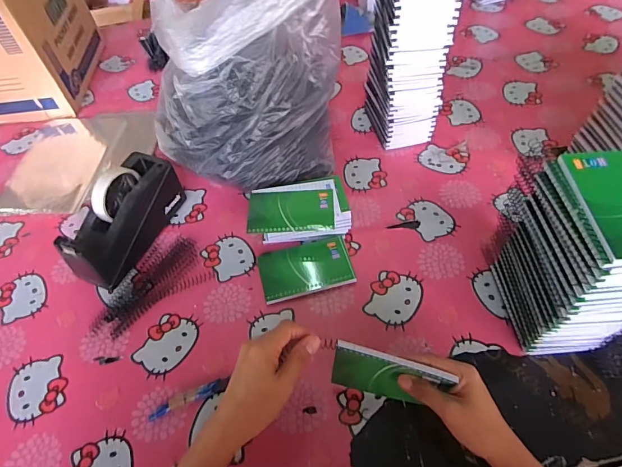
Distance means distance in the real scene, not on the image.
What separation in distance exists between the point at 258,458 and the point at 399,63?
0.580 meters

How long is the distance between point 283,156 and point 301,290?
228mm

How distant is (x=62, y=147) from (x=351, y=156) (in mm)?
649

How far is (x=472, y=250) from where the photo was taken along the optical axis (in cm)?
62.3

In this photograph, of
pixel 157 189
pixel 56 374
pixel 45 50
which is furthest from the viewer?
pixel 45 50

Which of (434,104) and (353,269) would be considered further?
(434,104)

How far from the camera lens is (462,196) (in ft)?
2.264

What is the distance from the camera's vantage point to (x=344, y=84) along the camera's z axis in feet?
2.965

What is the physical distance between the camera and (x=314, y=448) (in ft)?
1.561

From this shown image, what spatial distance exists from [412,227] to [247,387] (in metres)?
0.373

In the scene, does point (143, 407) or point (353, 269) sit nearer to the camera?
point (143, 407)

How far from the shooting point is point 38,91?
33.59 inches

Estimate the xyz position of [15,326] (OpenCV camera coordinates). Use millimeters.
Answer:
(-432, 137, 596)

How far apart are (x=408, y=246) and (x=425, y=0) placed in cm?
34.3

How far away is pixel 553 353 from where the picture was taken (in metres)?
0.526

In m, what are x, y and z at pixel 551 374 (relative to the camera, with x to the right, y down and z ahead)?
(0.302, 0.176, 0.511)

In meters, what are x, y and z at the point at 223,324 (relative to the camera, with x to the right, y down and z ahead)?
(-0.124, 0.128, 0.575)

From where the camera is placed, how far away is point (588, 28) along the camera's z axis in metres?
0.993

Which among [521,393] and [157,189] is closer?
[521,393]

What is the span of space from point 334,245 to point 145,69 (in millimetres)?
724

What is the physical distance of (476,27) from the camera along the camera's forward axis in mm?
1021

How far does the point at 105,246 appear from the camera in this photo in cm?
59.4

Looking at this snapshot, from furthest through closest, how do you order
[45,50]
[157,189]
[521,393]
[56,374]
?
[45,50] > [157,189] > [56,374] > [521,393]
